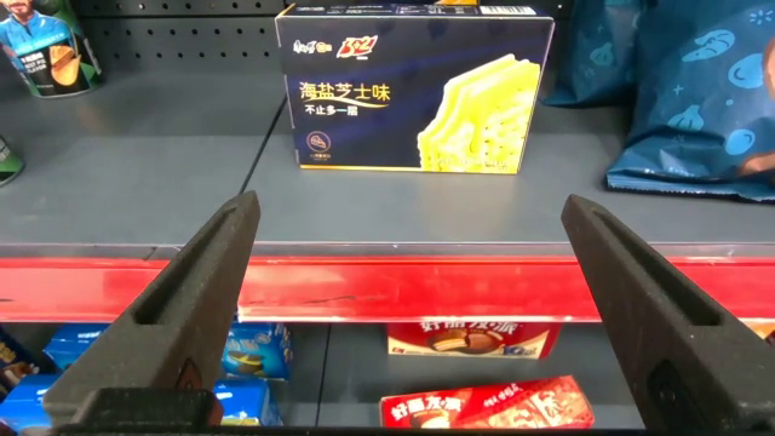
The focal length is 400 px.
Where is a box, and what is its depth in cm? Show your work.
Position in the image: (418, 91)
Edges: (284, 83), (538, 90)
Apparent size = √((538 − 284)² + (90 − 83)²) = 254 px
True size ≈ 18.3 cm
Distance from the camera = focal length × true size ÷ apparent size = 400 × 18.3 ÷ 254 = 28.8 cm
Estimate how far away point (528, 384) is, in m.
0.505
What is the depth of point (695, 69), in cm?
27.0
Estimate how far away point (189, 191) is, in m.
0.287
